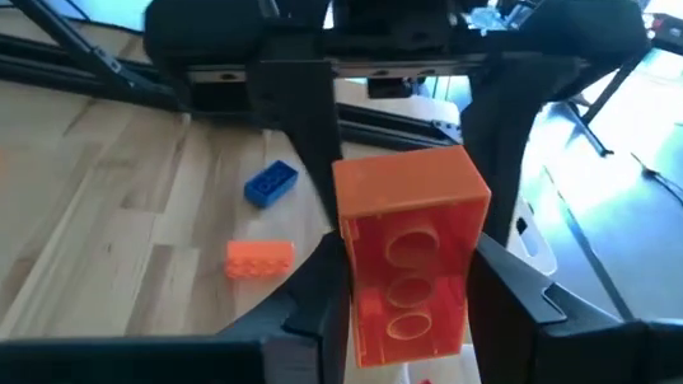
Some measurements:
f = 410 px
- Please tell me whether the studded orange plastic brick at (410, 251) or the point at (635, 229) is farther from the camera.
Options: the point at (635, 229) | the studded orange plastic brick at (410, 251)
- the point at (635, 229)
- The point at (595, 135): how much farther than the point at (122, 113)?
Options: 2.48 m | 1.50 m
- 2.48 m
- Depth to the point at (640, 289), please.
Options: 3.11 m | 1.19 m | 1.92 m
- 1.92 m
